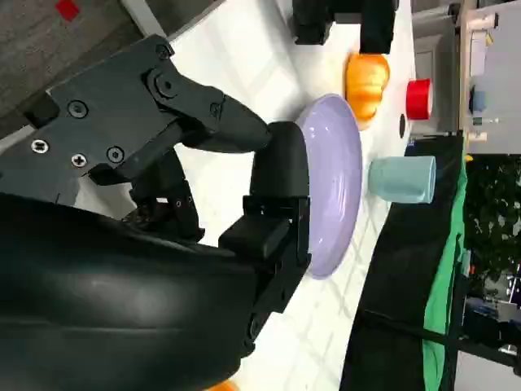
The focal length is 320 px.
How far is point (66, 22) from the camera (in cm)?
78.3
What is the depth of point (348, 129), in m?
0.388
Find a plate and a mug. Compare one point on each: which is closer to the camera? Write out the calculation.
Plate: pixel (334, 187), depth ≈ 40.0 cm
Mug: pixel (402, 180), depth ≈ 50.8 cm
Compare the depths: 40.0 < 50.8
Closer: plate
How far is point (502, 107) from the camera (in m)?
1.999
